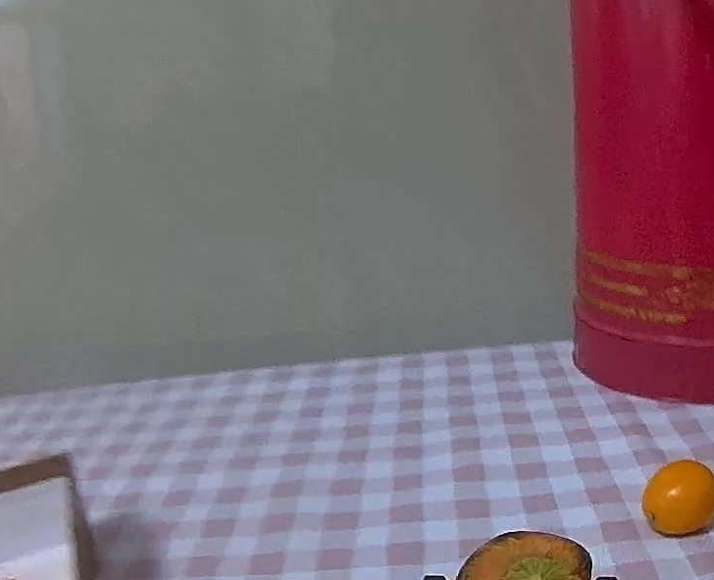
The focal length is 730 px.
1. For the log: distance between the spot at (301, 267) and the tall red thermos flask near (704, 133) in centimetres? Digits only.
29.9
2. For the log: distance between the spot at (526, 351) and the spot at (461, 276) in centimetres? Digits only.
7.8
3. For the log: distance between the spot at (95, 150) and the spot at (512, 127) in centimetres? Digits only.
31.0
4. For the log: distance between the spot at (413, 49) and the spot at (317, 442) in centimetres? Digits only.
27.5
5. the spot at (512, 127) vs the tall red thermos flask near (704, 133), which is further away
spot at (512, 127)
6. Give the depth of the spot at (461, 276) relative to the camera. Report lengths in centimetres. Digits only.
53.1
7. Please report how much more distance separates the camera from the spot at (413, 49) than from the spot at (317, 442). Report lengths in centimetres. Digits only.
9.9
